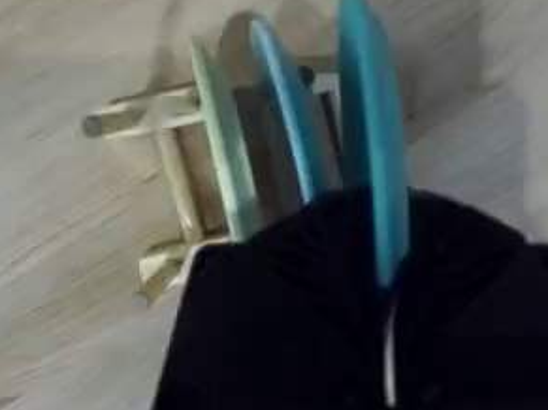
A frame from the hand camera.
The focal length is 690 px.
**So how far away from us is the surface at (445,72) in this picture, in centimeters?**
31.2

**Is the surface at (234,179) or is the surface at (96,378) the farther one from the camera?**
surface at (96,378)

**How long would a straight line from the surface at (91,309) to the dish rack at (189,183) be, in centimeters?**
7.4

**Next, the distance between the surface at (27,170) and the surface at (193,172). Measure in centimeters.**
7.2

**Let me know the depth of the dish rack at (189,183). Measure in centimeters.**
32.3

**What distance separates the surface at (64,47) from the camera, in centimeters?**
31.7

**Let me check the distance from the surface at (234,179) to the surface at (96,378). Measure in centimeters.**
16.5

